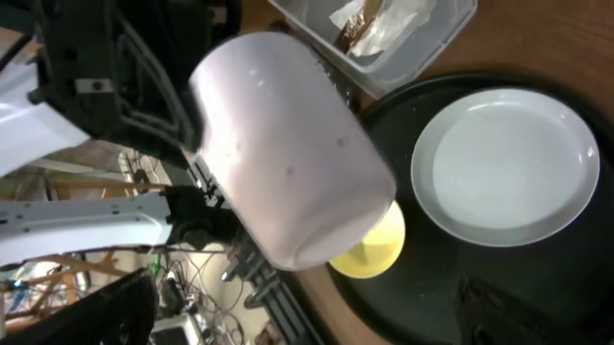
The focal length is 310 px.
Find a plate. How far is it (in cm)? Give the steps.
Position in the image: (506, 156)
Opposite edges: (505, 88), (505, 245)
Apparent span = 245 − 88 = 157 px
Physical span ≈ 18.7 cm
Distance from the camera = focal length × physical span / apparent span = 310 × 18.7 / 157 = 36.9 cm
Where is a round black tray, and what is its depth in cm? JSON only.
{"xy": [554, 272], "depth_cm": 32.6}
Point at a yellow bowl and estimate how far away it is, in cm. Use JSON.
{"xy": [366, 262], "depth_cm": 42.6}
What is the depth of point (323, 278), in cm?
47.3
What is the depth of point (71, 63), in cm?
16.4
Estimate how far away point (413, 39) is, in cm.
39.9
